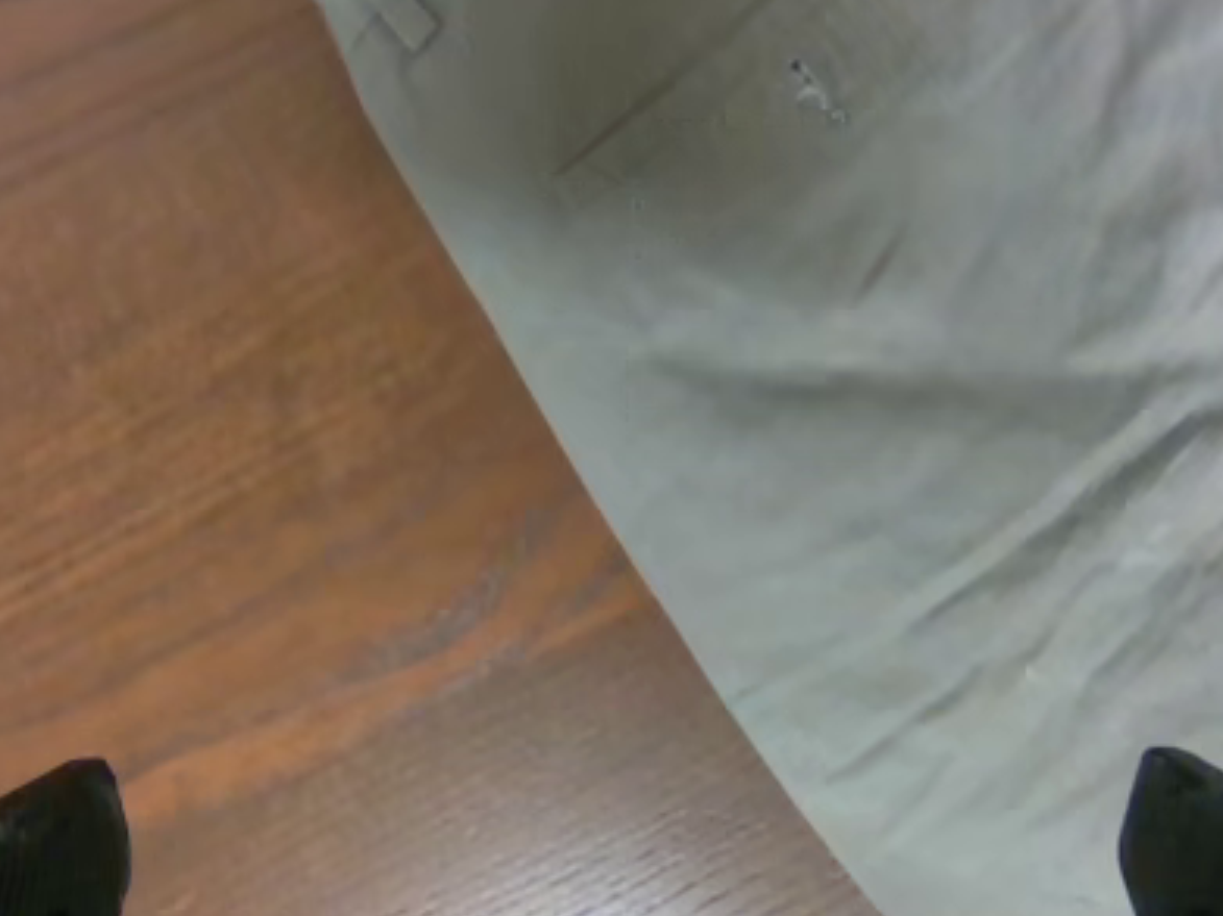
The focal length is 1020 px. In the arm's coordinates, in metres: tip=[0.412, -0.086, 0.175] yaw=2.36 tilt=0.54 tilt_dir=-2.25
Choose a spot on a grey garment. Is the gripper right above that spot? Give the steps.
Grey garment: pixel (1058, 320)
Where the gripper would land: (661, 667)
Offset right in the image: about 0.099 m
Offset up in the image: about 0.089 m
Image right, in the arm's axes = (cos(yaw), sin(yaw)) = (cos(2.36), sin(2.36)) = (-0.710, 0.704)
Image up, in the arm's axes = (-sin(yaw), cos(yaw)) = (-0.704, -0.710)
Move = offset right * image right + offset up * image up = 0.099 * (-0.710, 0.704) + 0.089 * (-0.704, -0.710) = (-0.133, 0.007) m
New position = tip + move = (0.412, -0.086) + (-0.133, 0.007) = (0.279, -0.079) m
Distance to move = sqrt((-0.133)^2 + 0.007^2) = 0.133 m
Lined up (within 0.02 m)? 0.133 >= 0.02, so no
